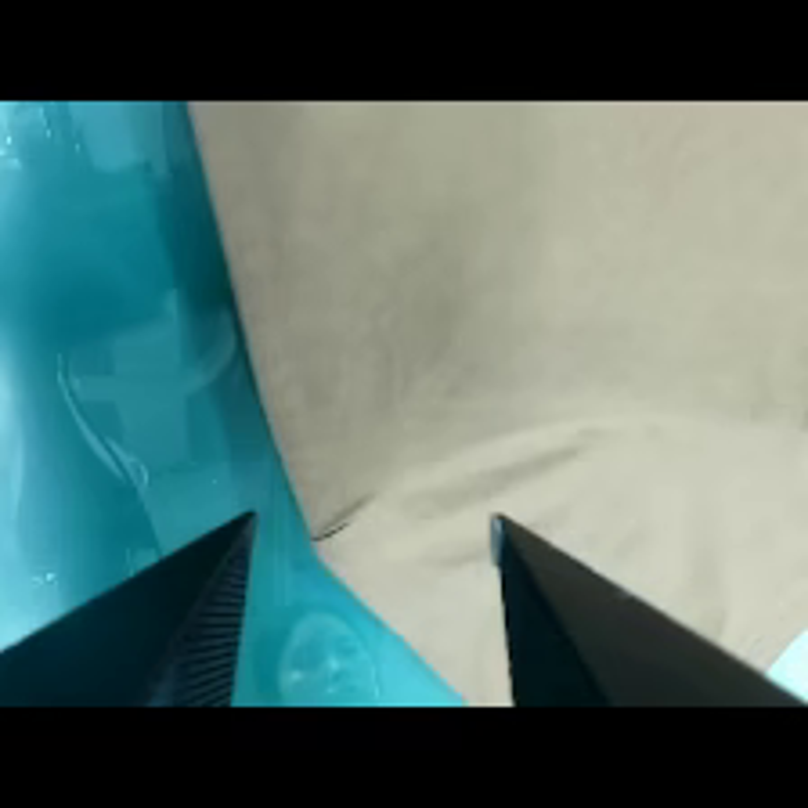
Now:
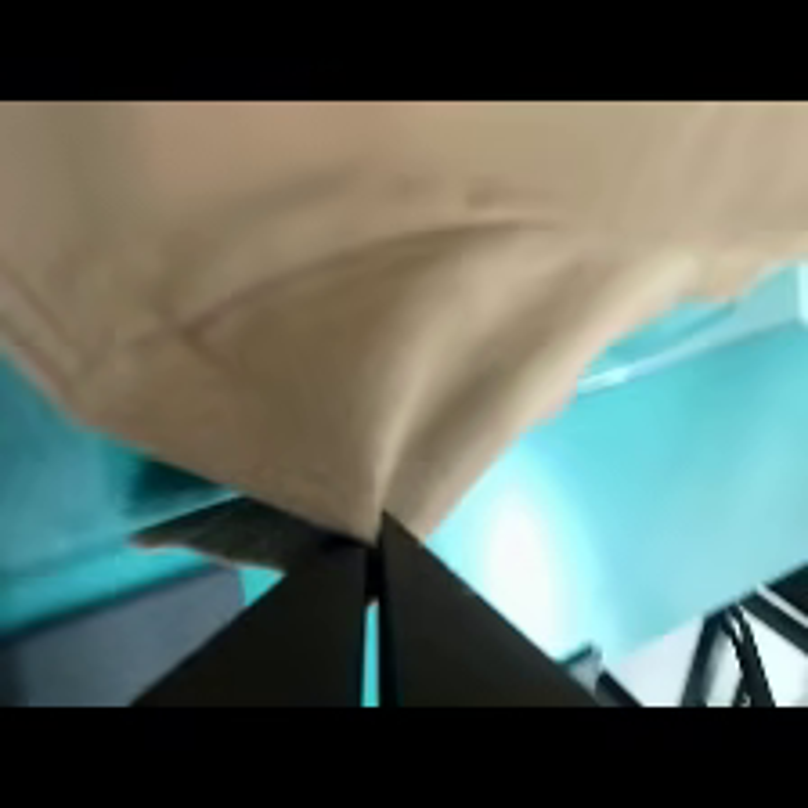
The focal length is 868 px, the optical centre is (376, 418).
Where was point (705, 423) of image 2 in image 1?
out of view
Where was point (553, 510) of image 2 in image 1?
out of view
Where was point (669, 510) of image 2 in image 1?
out of view
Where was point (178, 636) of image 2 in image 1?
out of view
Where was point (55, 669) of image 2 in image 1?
out of view
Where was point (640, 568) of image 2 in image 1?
out of view
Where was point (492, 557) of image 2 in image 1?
out of view
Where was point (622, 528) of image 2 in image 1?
out of view
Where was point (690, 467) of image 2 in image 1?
out of view
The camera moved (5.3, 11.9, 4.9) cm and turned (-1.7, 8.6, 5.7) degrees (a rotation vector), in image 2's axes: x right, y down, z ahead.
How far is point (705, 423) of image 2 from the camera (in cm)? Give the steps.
In image 1: out of view, so can't triangulate
Estimated depth ≈ 43.6 cm
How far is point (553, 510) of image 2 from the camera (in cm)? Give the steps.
In image 1: out of view, so can't triangulate
Estimated depth ≈ 39.9 cm
